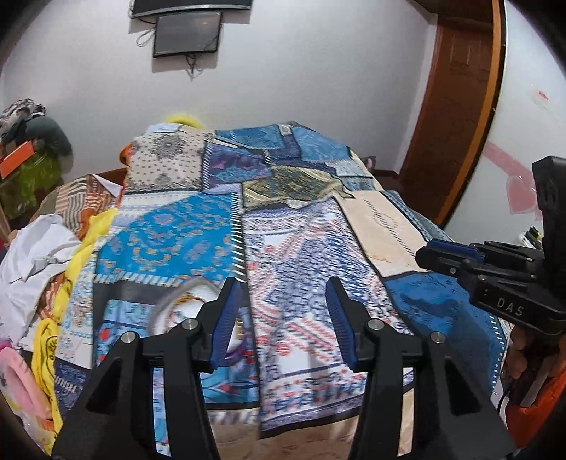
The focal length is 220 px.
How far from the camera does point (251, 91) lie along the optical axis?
1.23 metres

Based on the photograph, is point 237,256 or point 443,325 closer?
point 443,325

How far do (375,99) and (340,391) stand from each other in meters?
2.02

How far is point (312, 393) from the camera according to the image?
13.3 centimetres

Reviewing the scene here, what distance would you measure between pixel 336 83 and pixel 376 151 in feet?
2.76

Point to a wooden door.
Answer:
(456, 105)

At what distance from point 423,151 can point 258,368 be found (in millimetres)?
2235

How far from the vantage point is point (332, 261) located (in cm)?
25.5

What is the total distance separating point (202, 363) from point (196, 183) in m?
0.53

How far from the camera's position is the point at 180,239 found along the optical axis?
0.30 m

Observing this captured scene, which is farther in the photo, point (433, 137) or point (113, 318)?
point (433, 137)

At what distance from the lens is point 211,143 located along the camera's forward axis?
0.61m

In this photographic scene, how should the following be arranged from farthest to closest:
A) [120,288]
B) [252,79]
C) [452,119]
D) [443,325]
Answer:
1. [452,119]
2. [252,79]
3. [120,288]
4. [443,325]

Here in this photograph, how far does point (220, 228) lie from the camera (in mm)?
331

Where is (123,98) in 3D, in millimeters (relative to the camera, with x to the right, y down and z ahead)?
(-1020, -821, 912)

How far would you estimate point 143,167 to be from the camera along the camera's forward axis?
1.602ft

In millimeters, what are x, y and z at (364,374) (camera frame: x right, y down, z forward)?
(69, 124, 145)

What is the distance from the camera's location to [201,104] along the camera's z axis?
117.8cm
